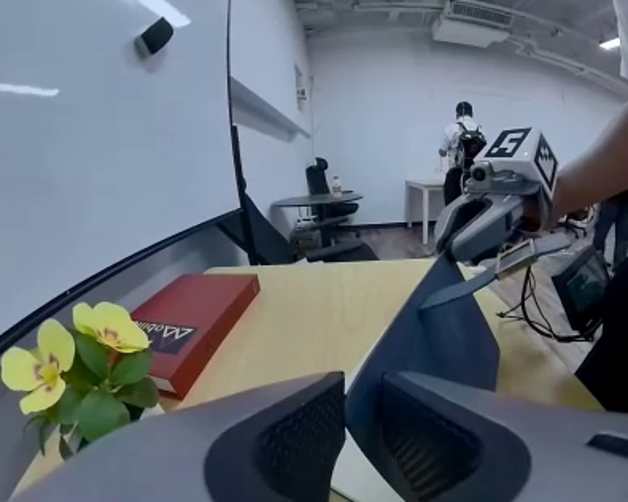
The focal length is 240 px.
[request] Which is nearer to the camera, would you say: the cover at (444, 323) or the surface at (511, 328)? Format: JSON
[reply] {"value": "cover at (444, 323)"}
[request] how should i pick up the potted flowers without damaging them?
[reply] grip the pot, not the petals
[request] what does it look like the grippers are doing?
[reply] holding or folding a dark, flat, flexible item
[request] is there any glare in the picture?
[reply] yes, light reflections on the whiteboard
